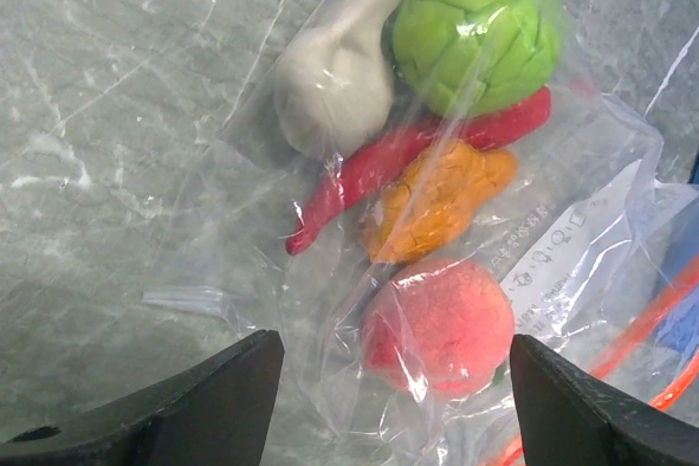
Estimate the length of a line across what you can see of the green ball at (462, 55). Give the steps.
Actual size ≈ 6.8 cm
Edges: (394, 55), (560, 55)
Apparent size = 560 - 394 = 166 px
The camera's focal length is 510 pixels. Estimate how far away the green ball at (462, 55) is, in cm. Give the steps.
Depth = focal length * actual size / apparent size = 510 * 6.8 / 166 = 20.9 cm
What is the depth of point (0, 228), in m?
0.185
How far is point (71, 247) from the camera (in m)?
0.198
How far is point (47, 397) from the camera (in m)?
0.211
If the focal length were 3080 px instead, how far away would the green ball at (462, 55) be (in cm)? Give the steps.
Depth = focal length * actual size / apparent size = 3080 * 6.8 / 166 = 126.2 cm
